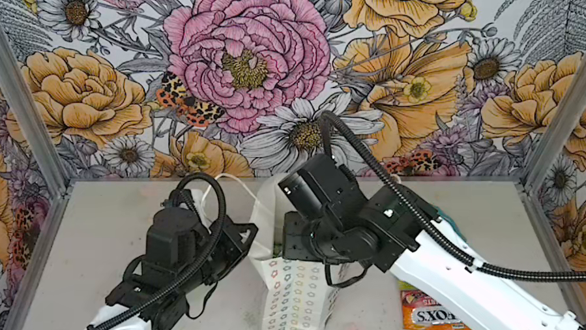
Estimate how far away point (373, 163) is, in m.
0.48
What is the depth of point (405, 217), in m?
0.50
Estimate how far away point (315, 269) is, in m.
0.79
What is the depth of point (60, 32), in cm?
97.6
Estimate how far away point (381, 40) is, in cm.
99.5
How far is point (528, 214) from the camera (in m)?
1.20
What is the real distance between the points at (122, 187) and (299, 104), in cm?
49.5
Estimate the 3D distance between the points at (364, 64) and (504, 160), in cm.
47.5
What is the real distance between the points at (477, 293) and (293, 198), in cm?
22.1
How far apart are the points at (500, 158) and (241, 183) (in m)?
0.77
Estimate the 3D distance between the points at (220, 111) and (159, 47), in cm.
19.1
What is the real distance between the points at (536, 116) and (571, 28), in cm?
21.7
